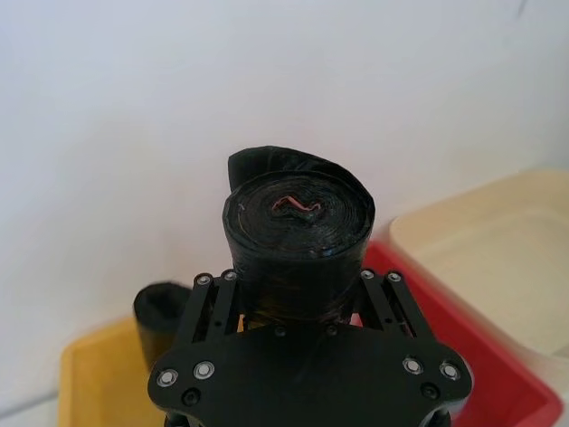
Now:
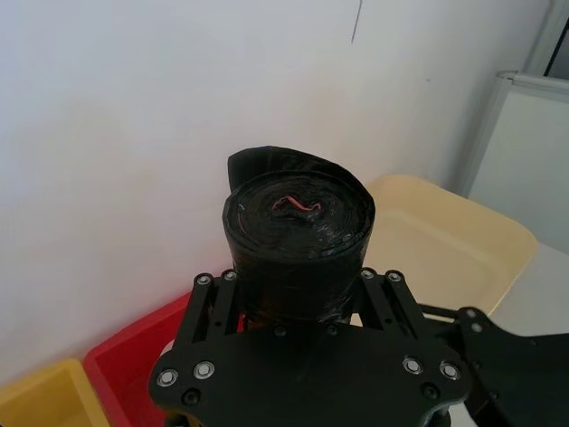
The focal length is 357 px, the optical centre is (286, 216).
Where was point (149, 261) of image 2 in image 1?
hidden
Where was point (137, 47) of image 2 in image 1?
[323, 24]
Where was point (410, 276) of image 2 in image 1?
[559, 272]
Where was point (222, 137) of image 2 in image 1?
[377, 108]
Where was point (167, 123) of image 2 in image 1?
[336, 92]
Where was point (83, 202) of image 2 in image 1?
hidden
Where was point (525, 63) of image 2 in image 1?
out of view
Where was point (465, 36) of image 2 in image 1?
out of view
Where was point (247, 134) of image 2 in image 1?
[399, 107]
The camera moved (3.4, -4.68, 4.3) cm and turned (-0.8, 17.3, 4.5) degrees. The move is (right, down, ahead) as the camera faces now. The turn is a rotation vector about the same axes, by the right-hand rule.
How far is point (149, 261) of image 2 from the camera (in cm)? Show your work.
Match in image 1: hidden, so can't triangulate
Estimated depth ≈ 34.2 cm
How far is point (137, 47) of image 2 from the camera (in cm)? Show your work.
Match in image 1: (323, 24)
Lens distortion: small
Corrected for the turn = (323, 24) rotated by (0.8, -17.3, -4.5) degrees = (198, 15)
Shift in x = 198 - 137 = 61 px
Pixels from centre = 198 - 286 = -88 px
Depth = (focal length · move right - pixels from centre · move ahead) / shift = (357 · 3.4 - (-88) · 4.3) / 61 = (1213.8 - (-378.4)) / 61 = 1592.2 / 61 = 26.1 cm
